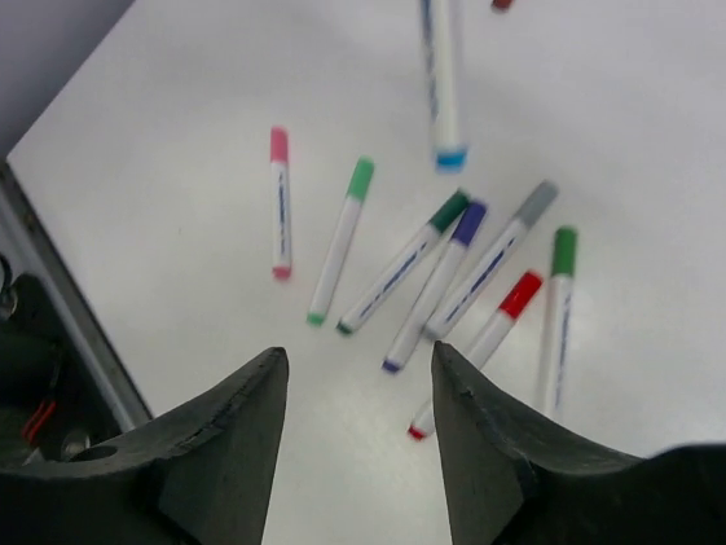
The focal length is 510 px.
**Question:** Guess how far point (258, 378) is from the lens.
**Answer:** Roughly 0.114 meters.

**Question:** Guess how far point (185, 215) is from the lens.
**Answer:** Roughly 0.428 meters.

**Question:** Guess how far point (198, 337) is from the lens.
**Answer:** Roughly 0.390 meters.

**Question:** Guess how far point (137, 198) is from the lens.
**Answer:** Roughly 0.456 meters.

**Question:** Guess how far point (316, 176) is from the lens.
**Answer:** Roughly 0.385 meters.

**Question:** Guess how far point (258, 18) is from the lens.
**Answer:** Roughly 0.455 meters.

